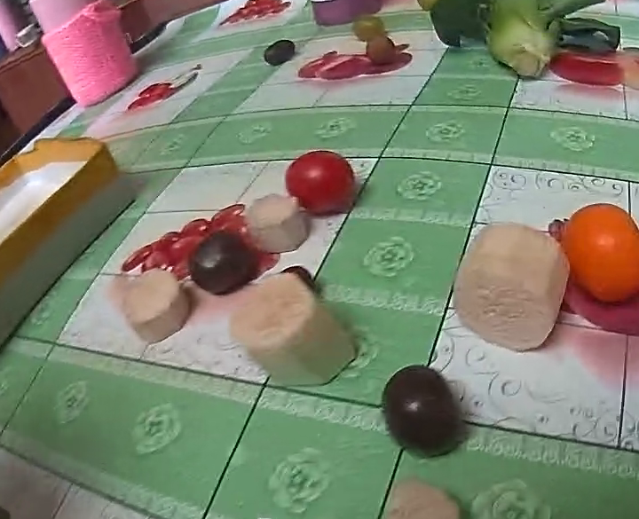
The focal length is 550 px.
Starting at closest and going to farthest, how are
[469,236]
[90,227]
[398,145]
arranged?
[469,236], [398,145], [90,227]

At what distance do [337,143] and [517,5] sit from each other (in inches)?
6.10

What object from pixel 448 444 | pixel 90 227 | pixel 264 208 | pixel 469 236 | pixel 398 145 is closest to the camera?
pixel 448 444

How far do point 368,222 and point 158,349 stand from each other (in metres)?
0.109

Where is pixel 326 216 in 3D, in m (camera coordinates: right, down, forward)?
(0.003, -0.021, 0.261)

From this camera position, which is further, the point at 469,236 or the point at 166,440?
the point at 469,236

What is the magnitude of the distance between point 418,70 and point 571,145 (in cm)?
14.2

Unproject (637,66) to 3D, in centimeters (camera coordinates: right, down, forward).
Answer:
(20.6, -14.6, 31.4)

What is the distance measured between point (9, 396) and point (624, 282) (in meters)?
0.283

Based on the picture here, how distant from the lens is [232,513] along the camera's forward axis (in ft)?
0.535

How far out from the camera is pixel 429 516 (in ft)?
0.426

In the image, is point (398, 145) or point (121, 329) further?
point (398, 145)

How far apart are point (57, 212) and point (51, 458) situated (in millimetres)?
144

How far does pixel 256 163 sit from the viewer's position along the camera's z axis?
1.051 feet

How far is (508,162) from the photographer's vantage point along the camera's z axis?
0.843ft

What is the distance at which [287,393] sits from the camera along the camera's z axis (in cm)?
19.3

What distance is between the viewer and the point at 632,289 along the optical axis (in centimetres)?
16.6

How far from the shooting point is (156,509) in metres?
0.172

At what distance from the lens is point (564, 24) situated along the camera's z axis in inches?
12.61

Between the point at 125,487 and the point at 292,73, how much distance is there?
0.334m

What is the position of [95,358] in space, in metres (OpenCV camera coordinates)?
(-0.107, 0.041, 0.241)

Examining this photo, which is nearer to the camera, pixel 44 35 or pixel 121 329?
pixel 121 329

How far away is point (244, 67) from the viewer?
464 mm
